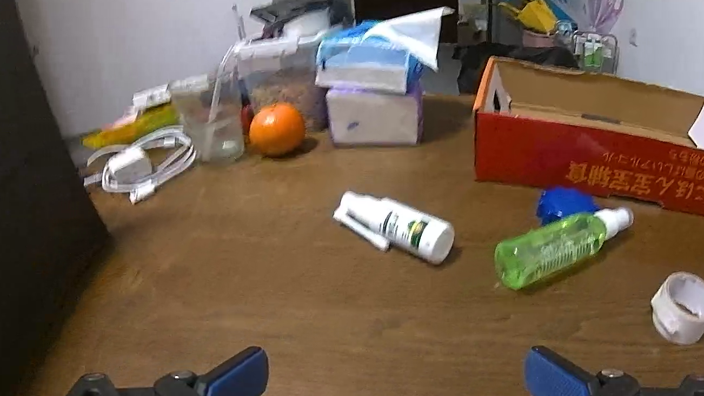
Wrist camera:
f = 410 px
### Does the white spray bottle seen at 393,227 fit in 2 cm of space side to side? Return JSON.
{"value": false}

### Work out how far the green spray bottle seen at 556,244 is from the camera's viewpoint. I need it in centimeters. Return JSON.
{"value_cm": 25.8}

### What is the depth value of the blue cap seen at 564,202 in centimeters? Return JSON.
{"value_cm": 31.3}

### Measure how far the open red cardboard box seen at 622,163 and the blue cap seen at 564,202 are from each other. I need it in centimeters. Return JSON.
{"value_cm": 7.6}

